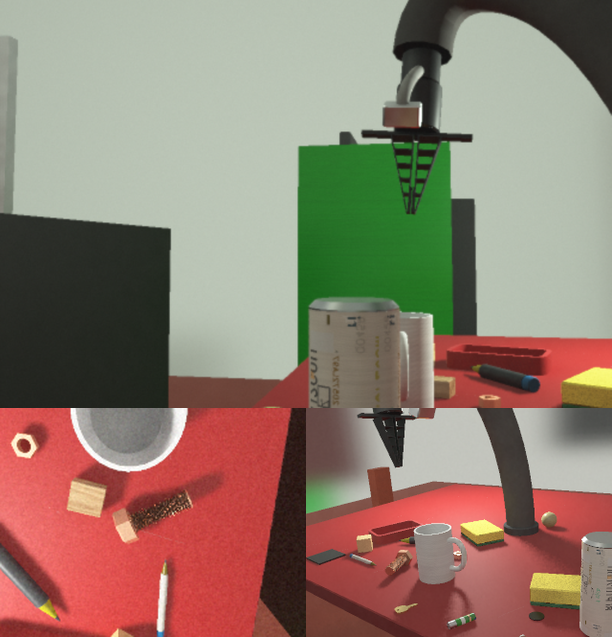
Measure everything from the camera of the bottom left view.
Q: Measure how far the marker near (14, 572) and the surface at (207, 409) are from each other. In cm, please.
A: 24.6
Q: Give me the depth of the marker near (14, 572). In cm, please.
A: 29.5
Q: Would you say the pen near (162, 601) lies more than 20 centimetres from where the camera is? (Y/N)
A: Y.
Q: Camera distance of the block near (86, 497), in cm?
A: 27.7
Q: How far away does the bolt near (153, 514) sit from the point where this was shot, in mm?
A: 285
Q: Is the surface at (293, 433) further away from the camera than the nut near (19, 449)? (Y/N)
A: Y.
